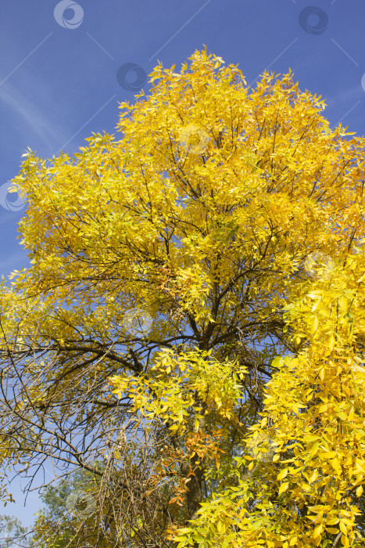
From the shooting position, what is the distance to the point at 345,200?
18.4ft

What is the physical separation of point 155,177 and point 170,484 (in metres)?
3.91

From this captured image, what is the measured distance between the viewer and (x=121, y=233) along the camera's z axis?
4332mm

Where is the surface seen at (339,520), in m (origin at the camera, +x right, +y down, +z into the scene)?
(0.92, 1.45, 2.06)

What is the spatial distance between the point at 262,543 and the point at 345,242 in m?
4.06

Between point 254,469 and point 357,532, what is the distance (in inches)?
36.3

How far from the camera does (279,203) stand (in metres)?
4.44

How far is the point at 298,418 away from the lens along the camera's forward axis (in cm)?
262

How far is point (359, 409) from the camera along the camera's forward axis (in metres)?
2.27

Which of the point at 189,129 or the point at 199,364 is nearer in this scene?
the point at 199,364

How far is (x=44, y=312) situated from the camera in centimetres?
557

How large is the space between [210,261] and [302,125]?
2771 millimetres

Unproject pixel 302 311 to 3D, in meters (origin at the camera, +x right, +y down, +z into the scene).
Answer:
(1.09, 0.35, 3.21)

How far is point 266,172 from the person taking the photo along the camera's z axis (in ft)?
18.4

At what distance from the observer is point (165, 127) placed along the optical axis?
5266 millimetres

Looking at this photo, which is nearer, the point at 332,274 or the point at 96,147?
the point at 332,274

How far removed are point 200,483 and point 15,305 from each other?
390 cm

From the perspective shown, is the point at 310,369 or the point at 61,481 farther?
the point at 61,481

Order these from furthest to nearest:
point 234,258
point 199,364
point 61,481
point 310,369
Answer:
point 234,258
point 199,364
point 61,481
point 310,369

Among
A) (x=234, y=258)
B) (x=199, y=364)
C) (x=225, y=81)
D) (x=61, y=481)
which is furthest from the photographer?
(x=234, y=258)

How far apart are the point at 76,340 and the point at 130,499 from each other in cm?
287

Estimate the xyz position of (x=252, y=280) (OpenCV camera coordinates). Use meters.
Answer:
(1.20, 0.11, 5.97)

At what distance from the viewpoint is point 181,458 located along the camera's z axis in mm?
3445
